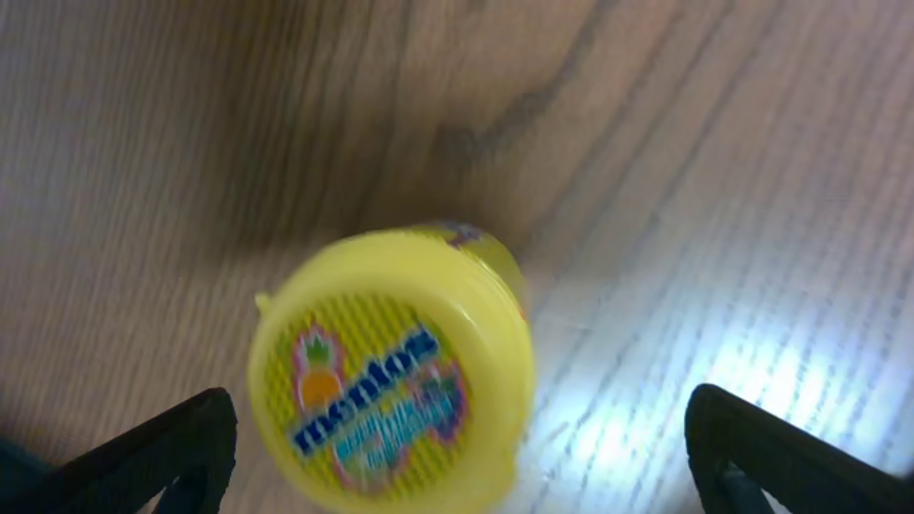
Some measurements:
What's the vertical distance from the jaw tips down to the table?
The drop is 0.078m.
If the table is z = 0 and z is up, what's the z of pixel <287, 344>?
It's 0.093m up.
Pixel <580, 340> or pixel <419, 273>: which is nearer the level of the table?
It's pixel <580, 340>.
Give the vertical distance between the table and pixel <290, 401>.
Its height is 0.094m.
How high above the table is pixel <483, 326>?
It's 0.092m up.
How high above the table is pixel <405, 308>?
It's 0.094m up.
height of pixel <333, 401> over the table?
It's 0.094m up.
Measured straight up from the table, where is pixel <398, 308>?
It's 0.094m up.
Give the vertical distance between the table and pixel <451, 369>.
Its height is 0.094m.
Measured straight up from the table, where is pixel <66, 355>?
It's 0.000m up.
